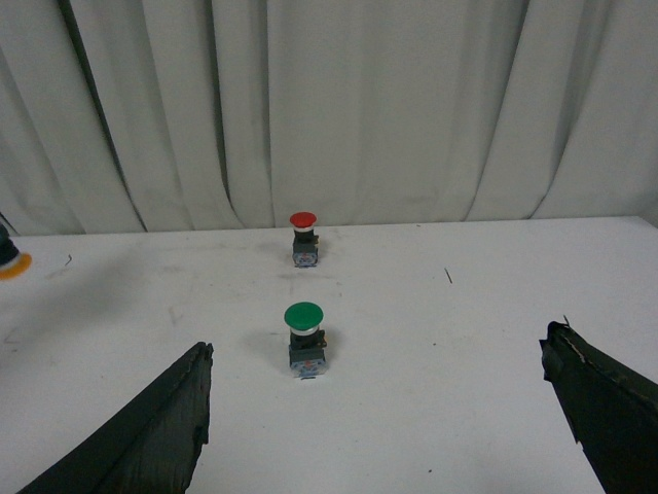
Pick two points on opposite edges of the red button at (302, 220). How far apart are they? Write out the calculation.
True span ≈ 3.7 cm
Endpoints: (290, 220), (316, 220)
Span in the image = 316 − 290 = 26 px
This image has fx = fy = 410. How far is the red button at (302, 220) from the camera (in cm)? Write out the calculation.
Distance from the camera = focal length × true span / span in the image = 410 × 3.7 / 26 = 58.3 cm
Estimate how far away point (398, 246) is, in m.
0.65
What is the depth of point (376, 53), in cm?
54.2
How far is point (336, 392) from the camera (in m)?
0.41
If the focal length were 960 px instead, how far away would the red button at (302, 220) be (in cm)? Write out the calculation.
Distance from the camera = focal length × true span / span in the image = 960 × 3.7 / 26 = 136.6 cm
